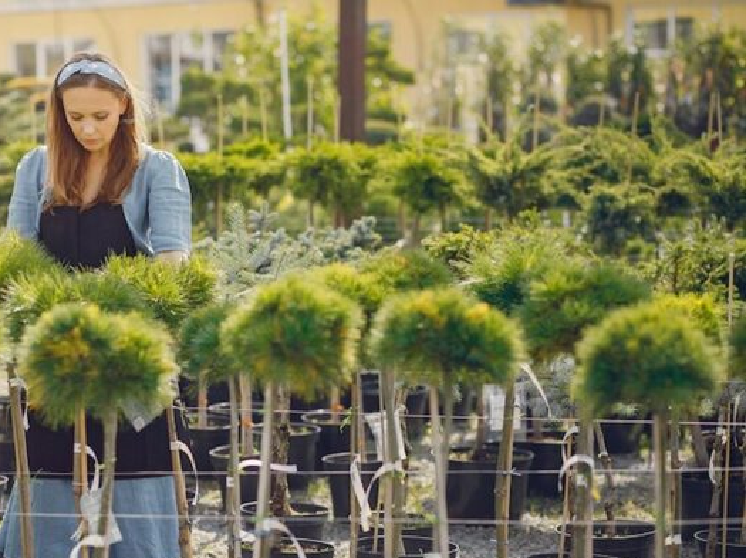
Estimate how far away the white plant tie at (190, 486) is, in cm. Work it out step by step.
Edges: (183, 441), (196, 506)
Real size ≈ 16.9 cm
Size in the image = √((196 - 183)² + (506 - 441)²) = 66 px
Focal length ≈ 1540 px
Distance from the camera = focal length × real size / size in the image = 1540 × 16.9 / 66 = 394.3 cm
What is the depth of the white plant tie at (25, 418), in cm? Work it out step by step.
Edges: (13, 377), (30, 428)
Real size ≈ 13.3 cm
Size in the image = √((30 - 13)² + (428 - 377)²) = 54 px
Distance from the camera = focal length × real size / size in the image = 1540 × 13.3 / 54 = 379.3 cm
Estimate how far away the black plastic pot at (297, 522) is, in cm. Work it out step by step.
Edges: (240, 514), (328, 522)
Real size ≈ 30.3 cm
Size in the image = √((328 - 240)² + (522 - 514)²) = 88 px
Distance from the camera = focal length × real size / size in the image = 1540 × 30.3 / 88 = 530.2 cm
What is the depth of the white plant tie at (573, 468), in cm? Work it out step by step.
Edges: (559, 471), (595, 471)
Real size ≈ 8.6 cm
Size in the image = 595 - 559 = 36 px
Distance from the camera = focal length × real size / size in the image = 1540 × 8.6 / 36 = 367.9 cm
